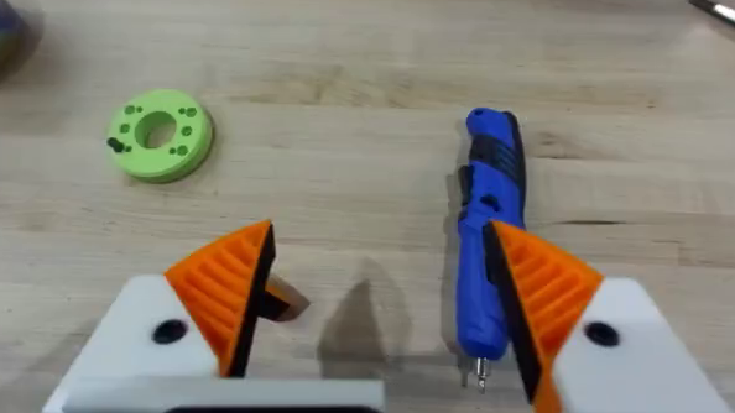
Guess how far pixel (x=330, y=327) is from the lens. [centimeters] About 36.4 centimeters.
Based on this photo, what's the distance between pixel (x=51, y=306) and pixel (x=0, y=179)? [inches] About 5.4 inches.
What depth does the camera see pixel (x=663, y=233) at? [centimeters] About 37.5 centimeters.
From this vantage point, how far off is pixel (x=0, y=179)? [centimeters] About 42.1 centimeters.
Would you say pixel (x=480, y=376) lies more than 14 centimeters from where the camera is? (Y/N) Y.
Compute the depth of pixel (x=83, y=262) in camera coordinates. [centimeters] About 39.2 centimeters.
